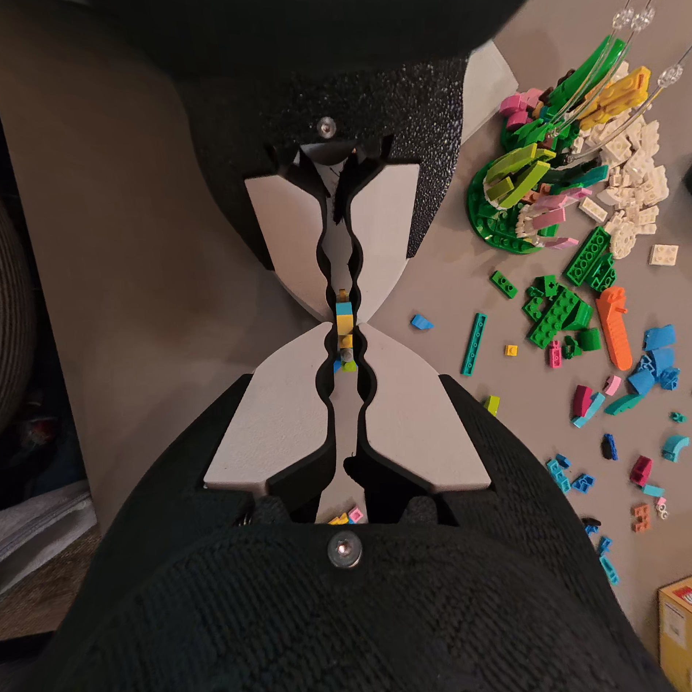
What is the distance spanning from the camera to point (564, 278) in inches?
9.28

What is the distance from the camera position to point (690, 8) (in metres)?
0.23

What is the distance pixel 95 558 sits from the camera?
0.05 m

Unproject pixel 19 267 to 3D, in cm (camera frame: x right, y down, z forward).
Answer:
(-22.0, -5.3, 20.0)

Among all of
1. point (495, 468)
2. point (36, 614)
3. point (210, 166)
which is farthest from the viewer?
point (36, 614)

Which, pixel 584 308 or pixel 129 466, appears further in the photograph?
pixel 584 308

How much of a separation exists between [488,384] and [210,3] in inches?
9.67

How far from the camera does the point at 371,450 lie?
0.234ft

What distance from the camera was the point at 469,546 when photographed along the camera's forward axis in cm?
5.0

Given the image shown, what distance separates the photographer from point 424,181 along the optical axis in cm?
11.2

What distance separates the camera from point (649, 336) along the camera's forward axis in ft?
0.83

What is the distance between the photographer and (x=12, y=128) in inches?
6.24

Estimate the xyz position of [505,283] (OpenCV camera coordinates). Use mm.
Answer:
(121, -48, 222)

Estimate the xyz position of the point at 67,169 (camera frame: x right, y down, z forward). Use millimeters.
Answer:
(-156, -99, 165)

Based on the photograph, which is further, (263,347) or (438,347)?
(438,347)

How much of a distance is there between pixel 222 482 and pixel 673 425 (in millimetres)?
396

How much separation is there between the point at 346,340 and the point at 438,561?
111mm

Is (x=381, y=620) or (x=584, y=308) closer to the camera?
(x=381, y=620)

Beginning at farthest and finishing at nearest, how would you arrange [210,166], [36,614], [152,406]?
1. [36,614]
2. [152,406]
3. [210,166]

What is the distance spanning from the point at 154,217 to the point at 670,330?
0.41 meters

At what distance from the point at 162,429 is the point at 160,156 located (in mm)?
165

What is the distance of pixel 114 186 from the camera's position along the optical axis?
0.17 metres

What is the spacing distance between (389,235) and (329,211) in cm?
8.7
